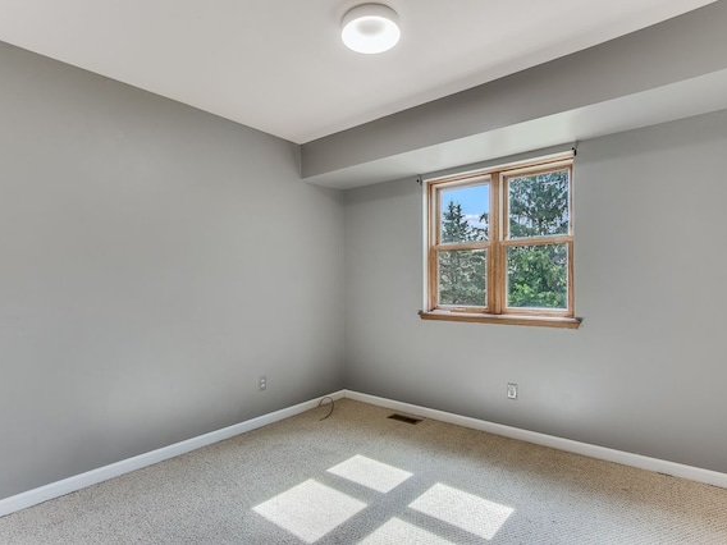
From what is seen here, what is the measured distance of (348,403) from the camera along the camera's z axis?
12.9ft

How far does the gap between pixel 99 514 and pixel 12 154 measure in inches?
78.0

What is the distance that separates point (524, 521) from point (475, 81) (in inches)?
100

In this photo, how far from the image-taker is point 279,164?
357 cm

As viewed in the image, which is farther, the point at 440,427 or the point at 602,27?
the point at 440,427

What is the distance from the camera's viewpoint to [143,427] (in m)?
2.63

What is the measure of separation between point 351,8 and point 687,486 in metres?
3.18

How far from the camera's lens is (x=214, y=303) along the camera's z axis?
3.06 metres

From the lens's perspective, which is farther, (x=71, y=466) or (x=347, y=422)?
(x=347, y=422)

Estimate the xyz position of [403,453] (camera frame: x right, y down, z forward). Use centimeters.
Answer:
(28, 127, 279)

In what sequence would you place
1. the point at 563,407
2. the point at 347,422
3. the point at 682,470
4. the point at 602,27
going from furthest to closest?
the point at 347,422, the point at 563,407, the point at 682,470, the point at 602,27

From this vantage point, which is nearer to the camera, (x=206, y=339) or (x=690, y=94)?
(x=690, y=94)

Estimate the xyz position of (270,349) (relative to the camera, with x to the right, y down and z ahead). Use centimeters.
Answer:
(-81, 68, 347)

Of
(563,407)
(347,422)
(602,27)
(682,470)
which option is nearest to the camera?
(602,27)

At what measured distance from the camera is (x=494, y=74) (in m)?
2.47

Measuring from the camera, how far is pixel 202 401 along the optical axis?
2.97m

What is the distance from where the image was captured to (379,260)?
3912 mm

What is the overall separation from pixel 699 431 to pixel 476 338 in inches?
57.7

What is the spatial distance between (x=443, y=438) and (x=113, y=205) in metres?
2.84

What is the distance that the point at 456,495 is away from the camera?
223cm

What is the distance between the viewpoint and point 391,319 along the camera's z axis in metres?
3.84

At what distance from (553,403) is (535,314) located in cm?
66

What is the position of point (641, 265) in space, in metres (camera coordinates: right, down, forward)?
(1.80, -0.05, 2.56)
